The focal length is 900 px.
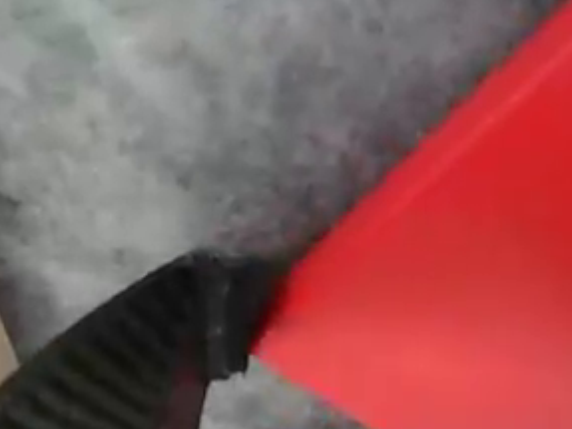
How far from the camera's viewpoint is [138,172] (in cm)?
10.6

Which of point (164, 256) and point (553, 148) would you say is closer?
point (553, 148)

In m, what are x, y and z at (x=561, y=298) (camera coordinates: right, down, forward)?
(0.032, 0.010, 0.106)

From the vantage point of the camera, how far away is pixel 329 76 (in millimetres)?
96

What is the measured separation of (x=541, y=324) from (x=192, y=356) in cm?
4.1

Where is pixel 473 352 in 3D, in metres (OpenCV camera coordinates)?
(0.023, 0.017, 0.114)

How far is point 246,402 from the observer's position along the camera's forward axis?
12.9 cm

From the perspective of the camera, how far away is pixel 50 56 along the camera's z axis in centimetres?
9.7

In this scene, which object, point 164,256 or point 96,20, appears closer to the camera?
point 96,20

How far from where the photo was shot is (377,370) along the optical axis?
119 mm

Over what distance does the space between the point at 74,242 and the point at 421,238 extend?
0.043 m

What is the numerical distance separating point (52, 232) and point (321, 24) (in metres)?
0.044

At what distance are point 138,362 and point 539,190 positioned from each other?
4.7cm

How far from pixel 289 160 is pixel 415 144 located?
0.014 metres

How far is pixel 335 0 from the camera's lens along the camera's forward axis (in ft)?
0.296

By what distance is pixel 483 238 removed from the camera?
102mm

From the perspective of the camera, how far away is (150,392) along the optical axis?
97 mm

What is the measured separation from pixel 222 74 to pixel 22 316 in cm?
4.7

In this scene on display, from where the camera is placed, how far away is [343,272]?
0.108 metres

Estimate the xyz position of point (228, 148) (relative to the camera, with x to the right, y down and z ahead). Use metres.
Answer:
(-0.007, -0.007, 0.103)
